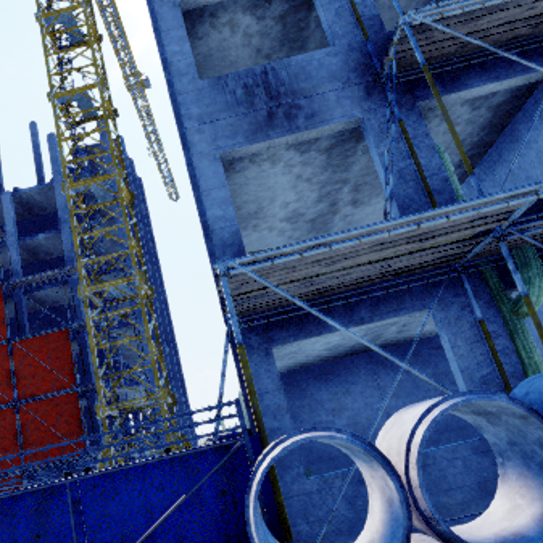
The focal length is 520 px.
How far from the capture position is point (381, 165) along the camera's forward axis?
10.2 meters

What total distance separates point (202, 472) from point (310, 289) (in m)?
3.78

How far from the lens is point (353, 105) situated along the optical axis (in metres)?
10.6

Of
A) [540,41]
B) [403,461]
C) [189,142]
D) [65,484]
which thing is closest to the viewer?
[403,461]

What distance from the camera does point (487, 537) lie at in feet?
14.5

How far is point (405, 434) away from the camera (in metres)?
4.32

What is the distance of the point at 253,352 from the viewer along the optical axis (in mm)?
9011

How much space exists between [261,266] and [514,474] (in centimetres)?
319

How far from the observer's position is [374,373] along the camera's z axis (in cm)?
1692

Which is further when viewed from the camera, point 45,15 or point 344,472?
point 45,15

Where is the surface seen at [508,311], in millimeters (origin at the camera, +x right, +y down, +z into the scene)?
(3927, 698, 9315)

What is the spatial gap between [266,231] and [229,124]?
5.80 m

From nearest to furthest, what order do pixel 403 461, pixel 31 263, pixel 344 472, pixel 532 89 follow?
pixel 403 461 < pixel 344 472 < pixel 532 89 < pixel 31 263

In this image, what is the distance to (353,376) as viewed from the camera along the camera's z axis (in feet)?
55.4

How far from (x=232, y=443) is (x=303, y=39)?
12.3m

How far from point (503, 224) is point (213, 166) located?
521 cm

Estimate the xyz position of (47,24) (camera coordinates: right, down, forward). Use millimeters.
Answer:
(-11776, -12862, 25961)

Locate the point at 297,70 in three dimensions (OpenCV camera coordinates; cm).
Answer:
(46, -413, 1089)

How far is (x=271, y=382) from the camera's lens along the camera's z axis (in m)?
8.86

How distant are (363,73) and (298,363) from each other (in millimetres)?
8369

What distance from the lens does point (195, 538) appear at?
5.13m

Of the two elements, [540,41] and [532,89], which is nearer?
[540,41]

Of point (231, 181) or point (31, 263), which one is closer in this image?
point (231, 181)
